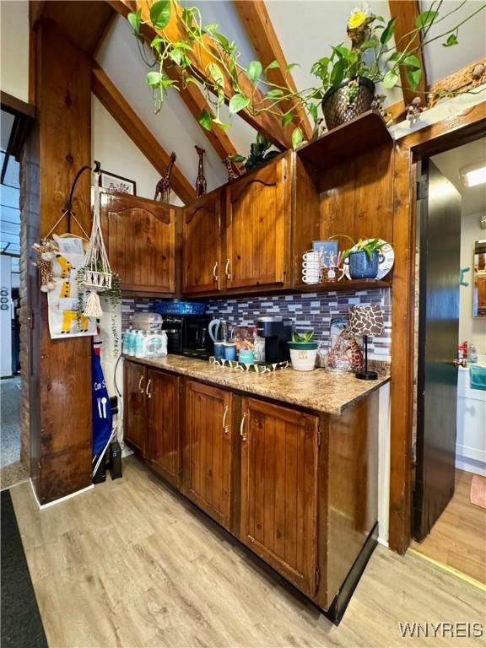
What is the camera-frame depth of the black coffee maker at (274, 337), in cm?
173.8
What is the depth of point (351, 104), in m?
1.308
